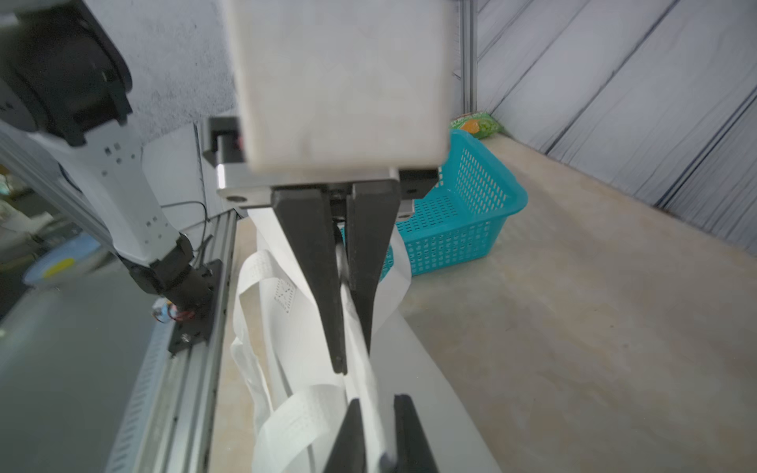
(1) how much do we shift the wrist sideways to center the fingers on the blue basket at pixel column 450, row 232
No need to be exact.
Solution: Something like 0.09 metres to the right.
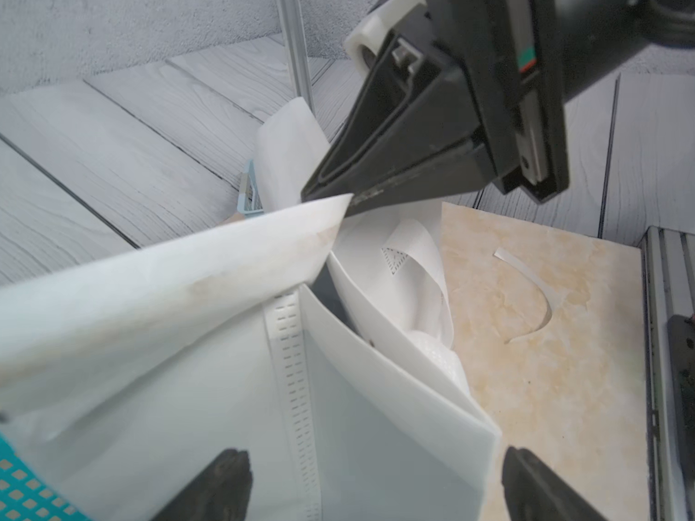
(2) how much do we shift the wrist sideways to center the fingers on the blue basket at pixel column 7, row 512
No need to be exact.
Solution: Something like 0.26 metres to the left.
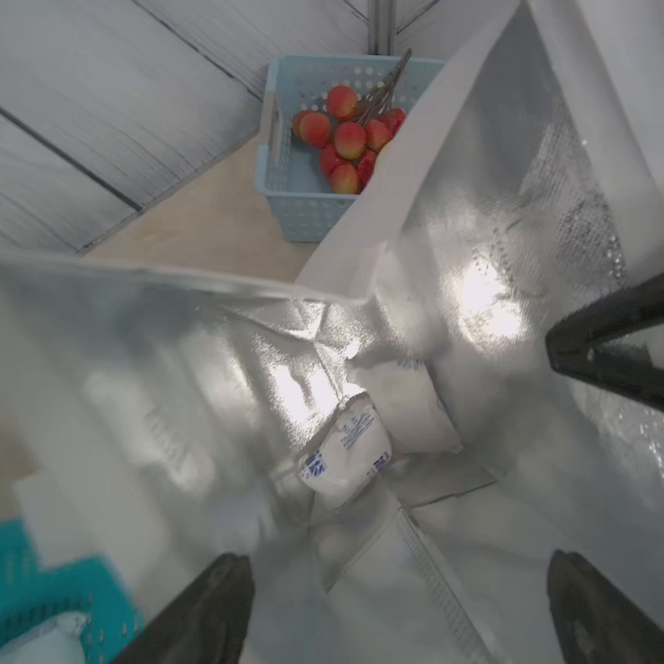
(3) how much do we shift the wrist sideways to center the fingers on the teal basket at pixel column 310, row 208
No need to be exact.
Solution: Something like 0.08 metres to the left.
